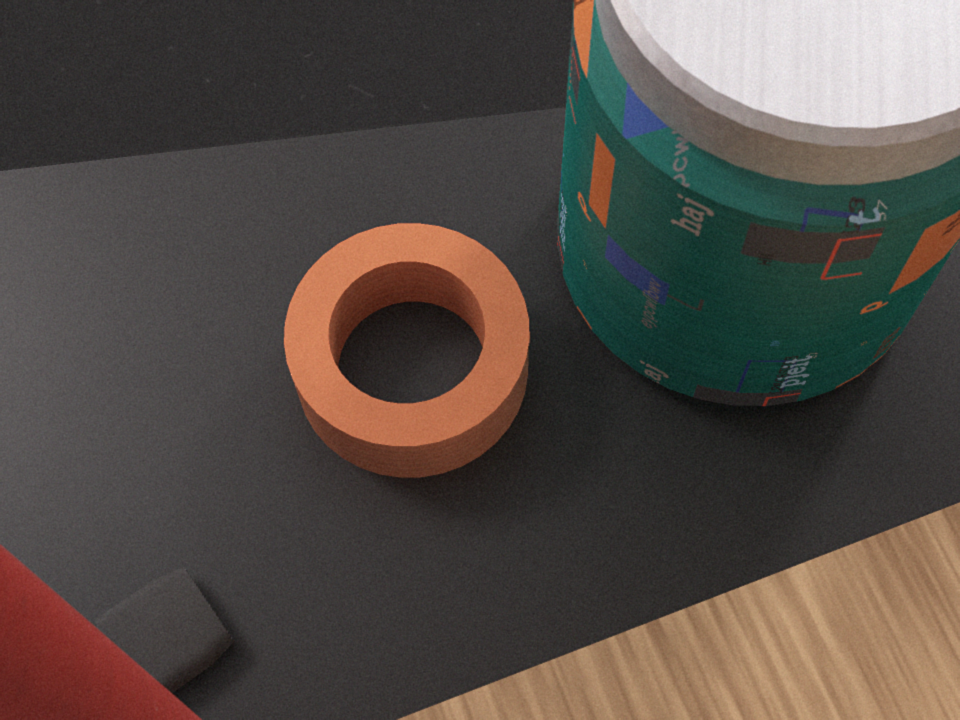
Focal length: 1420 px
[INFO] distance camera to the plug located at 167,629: 0.276 metres
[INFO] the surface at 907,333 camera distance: 0.308 metres
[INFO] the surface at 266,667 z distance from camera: 0.280 metres
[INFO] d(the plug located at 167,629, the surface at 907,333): 0.168 metres
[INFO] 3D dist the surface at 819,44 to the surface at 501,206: 0.118 metres
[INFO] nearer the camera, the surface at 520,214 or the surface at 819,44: The surface at 819,44
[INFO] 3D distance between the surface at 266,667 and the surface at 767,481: 0.109 metres
